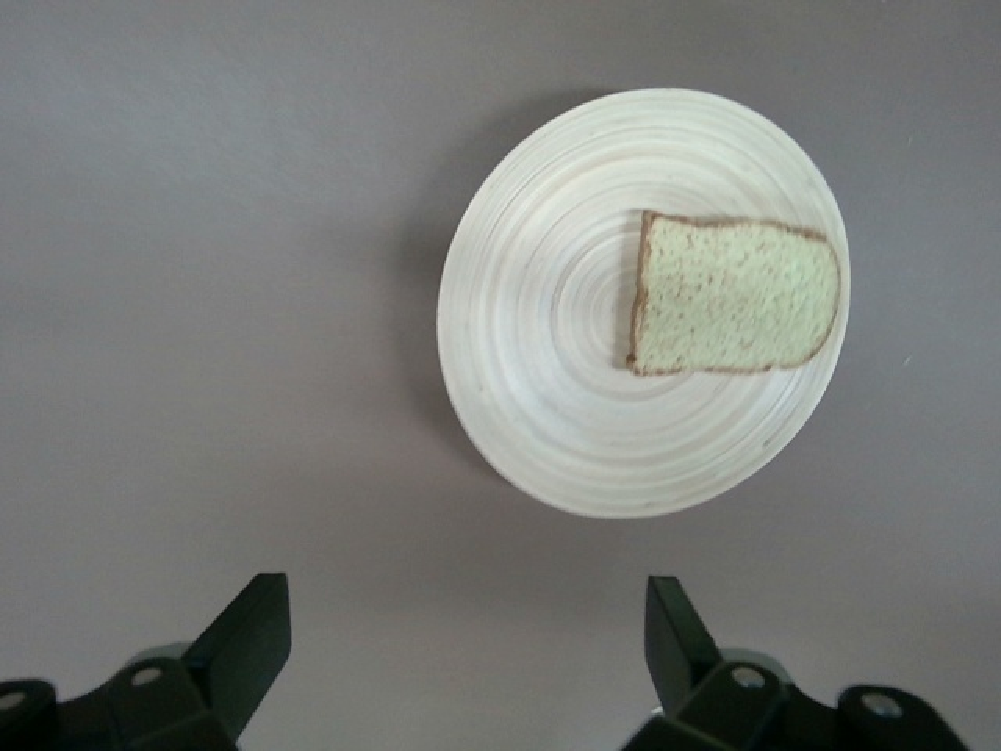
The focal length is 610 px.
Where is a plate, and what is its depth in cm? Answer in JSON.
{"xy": [596, 438], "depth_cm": 46.2}
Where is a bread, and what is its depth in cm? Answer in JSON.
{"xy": [735, 293], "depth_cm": 42.9}
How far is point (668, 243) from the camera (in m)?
0.42
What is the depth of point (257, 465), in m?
0.44
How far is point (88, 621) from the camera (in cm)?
44.6
